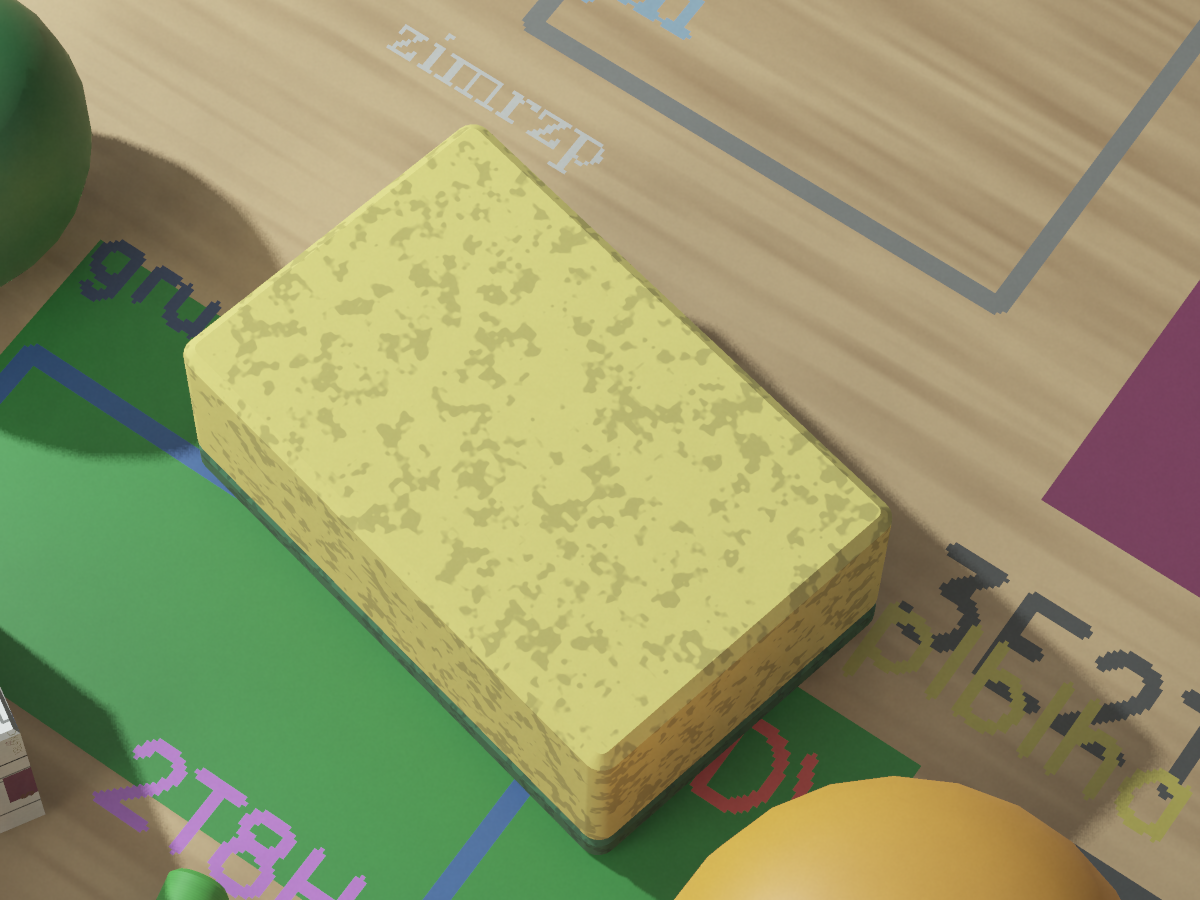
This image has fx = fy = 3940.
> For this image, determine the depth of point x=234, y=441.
About 65.0 centimeters
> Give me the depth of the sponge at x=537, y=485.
About 63.1 centimeters
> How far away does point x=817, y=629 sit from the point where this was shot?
About 64.2 centimeters
